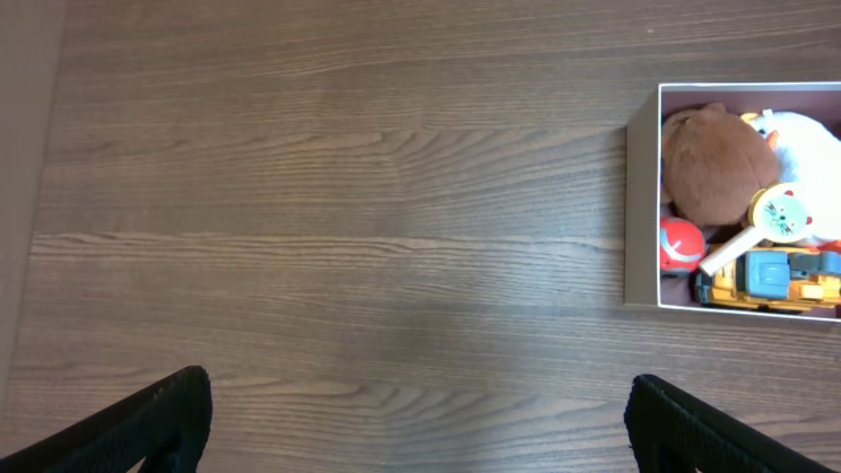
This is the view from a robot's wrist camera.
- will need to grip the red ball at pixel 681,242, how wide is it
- About 0.037 metres.
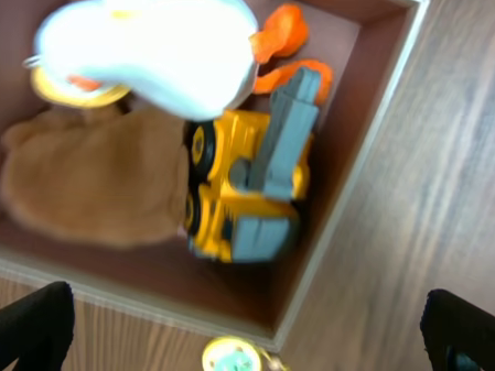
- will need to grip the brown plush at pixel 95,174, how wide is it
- About 0.098 metres.
